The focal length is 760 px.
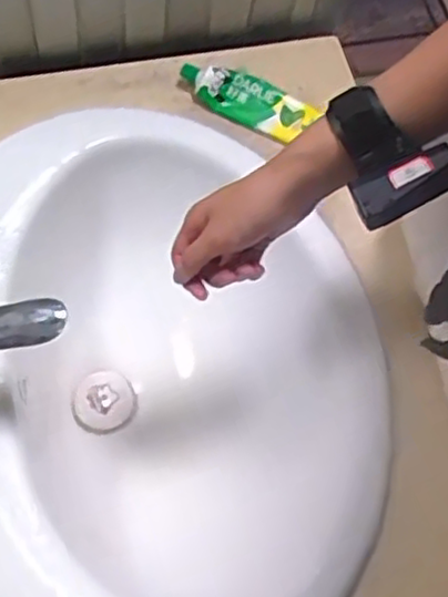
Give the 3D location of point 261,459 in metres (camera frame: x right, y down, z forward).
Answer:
(0.035, 0.156, 0.776)

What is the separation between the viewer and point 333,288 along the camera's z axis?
0.752 m

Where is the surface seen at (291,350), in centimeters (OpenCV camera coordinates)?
(6.6, 5.0, 77.3)

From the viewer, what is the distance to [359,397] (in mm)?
742

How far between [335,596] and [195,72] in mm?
530

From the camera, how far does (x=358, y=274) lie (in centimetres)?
75.0

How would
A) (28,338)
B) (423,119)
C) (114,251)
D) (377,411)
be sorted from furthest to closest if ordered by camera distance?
1. (114,251)
2. (377,411)
3. (28,338)
4. (423,119)

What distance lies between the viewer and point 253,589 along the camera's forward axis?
68.6 cm

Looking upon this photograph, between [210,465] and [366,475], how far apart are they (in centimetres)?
15.9

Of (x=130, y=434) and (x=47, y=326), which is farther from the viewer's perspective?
(x=130, y=434)

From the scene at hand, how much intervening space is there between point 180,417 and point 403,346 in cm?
24.0

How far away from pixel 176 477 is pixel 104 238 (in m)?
0.257

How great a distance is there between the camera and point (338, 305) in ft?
2.472

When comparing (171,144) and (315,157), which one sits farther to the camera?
(171,144)

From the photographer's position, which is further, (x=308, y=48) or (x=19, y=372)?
(x=308, y=48)

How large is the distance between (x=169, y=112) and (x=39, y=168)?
15.7 cm

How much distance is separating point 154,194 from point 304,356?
0.766ft

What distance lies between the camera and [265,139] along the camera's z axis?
82.5 centimetres

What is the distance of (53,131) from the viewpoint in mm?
794

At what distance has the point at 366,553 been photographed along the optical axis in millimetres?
689

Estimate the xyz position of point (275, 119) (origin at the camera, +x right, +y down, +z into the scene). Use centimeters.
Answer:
(5.7, -19.8, 82.5)

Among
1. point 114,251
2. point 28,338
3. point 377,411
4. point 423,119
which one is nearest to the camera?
point 423,119

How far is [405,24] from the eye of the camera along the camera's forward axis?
5.991 ft
